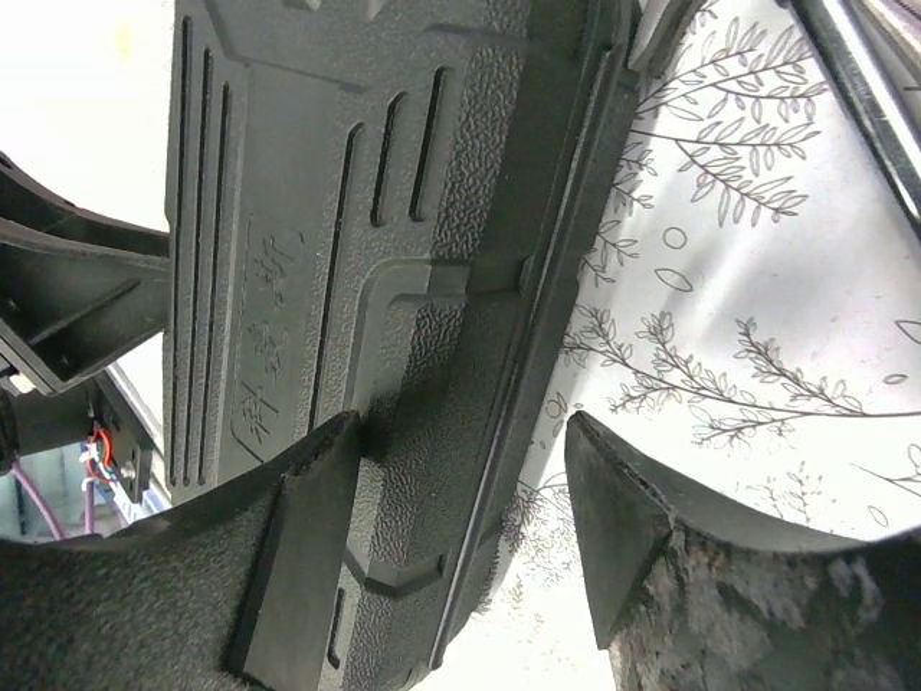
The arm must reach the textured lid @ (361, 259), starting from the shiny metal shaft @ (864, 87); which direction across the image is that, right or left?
left
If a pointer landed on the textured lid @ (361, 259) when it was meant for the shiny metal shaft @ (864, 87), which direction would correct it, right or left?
right
